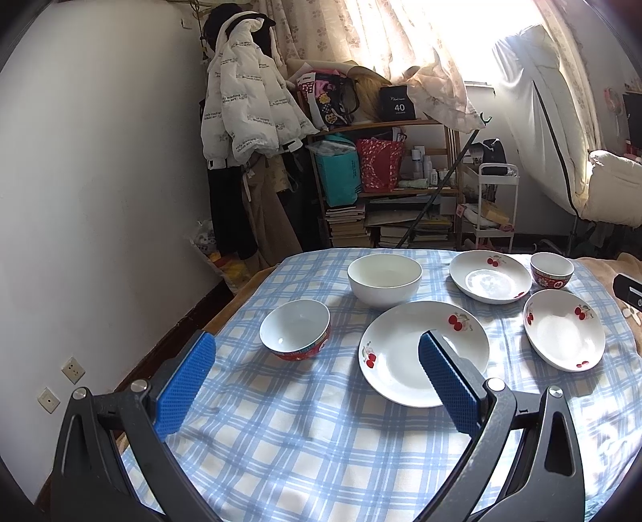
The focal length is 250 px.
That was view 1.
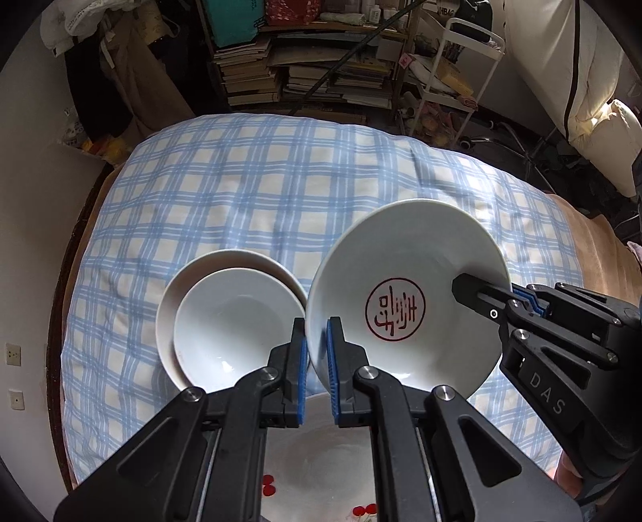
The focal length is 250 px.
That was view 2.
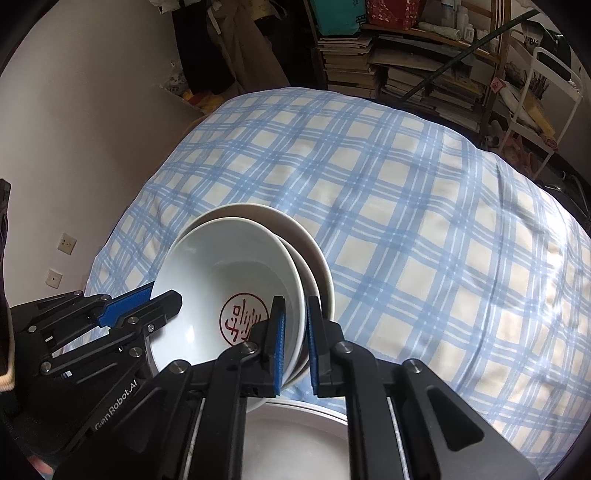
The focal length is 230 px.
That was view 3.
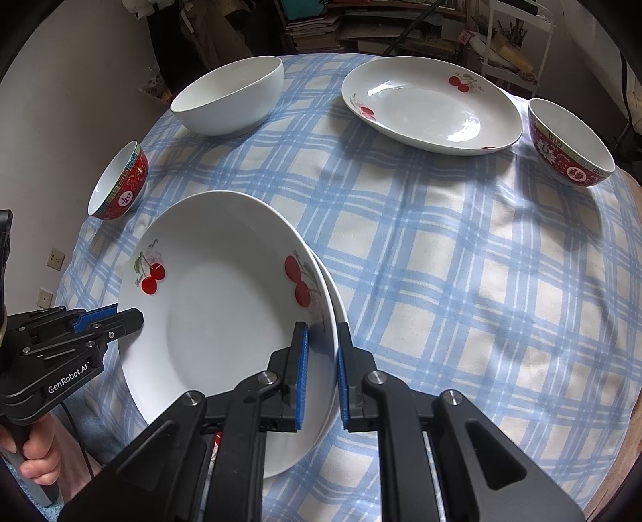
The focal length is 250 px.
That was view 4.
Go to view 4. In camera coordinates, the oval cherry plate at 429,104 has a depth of 0.207 m.
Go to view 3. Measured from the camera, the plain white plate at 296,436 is 0.138 m away.
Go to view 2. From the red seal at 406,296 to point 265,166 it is 0.243 m.
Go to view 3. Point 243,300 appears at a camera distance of 0.150 m.
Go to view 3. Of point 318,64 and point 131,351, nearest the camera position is point 131,351.
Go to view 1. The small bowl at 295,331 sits 0.403 m from the camera.
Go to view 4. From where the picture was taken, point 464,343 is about 0.133 m away.
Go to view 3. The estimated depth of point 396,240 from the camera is 0.183 m.
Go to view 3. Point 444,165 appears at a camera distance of 0.201 m.
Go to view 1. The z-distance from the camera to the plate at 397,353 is 0.335 m.
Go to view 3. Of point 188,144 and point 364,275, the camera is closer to point 364,275.
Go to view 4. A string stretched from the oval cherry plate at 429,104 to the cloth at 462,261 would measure 0.183 m.
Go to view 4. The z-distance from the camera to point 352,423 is 0.065 m.
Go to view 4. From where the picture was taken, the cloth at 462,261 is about 0.147 m away.
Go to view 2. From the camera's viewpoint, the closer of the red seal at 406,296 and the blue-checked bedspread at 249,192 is the red seal.
